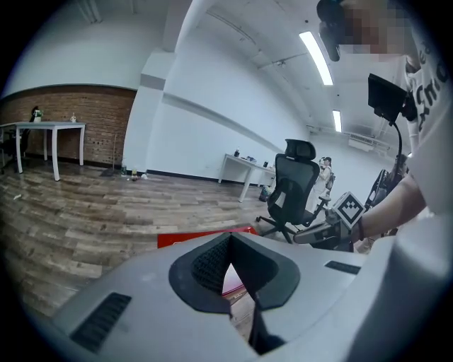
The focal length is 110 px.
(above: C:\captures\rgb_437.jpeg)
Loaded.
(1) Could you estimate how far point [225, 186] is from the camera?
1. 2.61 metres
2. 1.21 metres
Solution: 1.
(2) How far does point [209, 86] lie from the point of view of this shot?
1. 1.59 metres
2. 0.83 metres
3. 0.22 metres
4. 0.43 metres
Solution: 1.
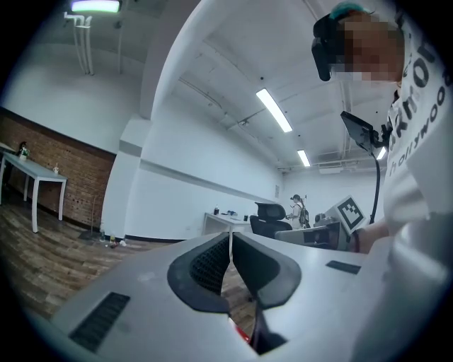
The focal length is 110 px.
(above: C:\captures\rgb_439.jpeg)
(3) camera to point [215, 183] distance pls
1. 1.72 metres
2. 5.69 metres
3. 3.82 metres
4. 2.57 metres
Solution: 4.
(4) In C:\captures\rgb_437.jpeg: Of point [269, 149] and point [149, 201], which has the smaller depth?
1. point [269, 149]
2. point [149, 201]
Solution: 2.
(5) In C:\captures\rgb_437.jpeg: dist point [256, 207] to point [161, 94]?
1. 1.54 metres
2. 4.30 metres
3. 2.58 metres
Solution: 3.
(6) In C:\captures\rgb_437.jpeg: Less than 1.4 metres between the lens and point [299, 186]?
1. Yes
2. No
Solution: 1.
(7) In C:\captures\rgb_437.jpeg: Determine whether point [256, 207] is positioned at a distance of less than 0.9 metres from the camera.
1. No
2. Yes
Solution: 1.
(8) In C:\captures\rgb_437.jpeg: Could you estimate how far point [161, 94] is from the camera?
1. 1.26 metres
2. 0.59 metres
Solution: 1.
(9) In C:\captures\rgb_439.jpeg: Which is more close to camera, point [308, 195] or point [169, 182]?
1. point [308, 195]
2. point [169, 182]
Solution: 2.
